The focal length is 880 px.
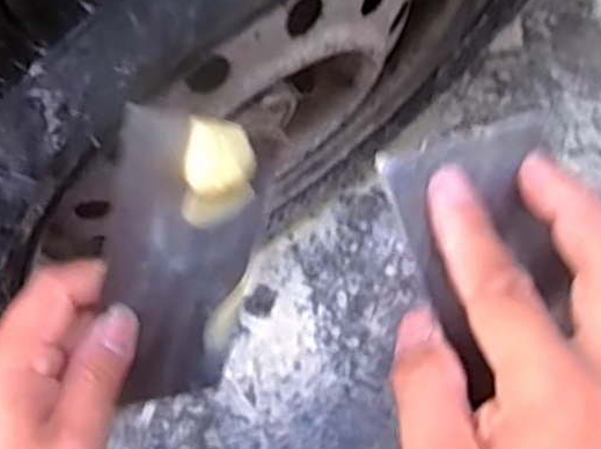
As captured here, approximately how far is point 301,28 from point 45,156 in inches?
7.48

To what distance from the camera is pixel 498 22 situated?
720 millimetres

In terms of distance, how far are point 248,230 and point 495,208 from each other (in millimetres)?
101

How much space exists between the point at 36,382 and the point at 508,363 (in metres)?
0.161

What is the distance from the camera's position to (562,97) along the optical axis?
106.6cm

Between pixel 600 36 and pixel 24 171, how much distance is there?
870 millimetres

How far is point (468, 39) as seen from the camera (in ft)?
2.387

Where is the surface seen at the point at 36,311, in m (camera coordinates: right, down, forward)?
(-0.097, 0.032, 0.313)

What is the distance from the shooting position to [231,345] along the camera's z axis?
0.876 m

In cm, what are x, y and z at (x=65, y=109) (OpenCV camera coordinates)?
(-10.4, -5.1, 38.1)

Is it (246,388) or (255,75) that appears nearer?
(255,75)

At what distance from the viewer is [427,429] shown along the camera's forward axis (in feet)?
0.939

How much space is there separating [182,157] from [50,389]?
99mm

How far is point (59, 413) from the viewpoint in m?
0.311

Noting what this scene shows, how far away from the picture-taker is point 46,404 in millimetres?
310

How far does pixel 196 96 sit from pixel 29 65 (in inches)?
6.27

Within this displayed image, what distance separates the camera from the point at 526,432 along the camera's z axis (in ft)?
0.892

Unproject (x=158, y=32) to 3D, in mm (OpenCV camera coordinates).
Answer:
(-62, -82, 376)

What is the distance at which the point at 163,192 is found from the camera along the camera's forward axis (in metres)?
0.330
